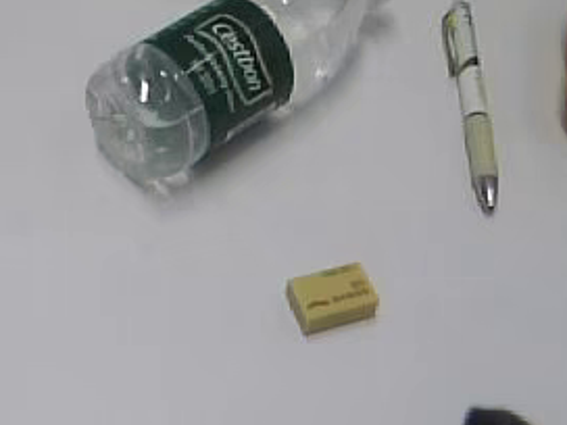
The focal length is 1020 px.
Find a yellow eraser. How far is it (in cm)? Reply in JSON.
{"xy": [334, 296], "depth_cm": 41.1}
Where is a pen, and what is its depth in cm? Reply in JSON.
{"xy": [459, 30], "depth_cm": 52.1}
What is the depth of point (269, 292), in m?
0.426
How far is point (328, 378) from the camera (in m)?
0.400
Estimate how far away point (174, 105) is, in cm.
43.1
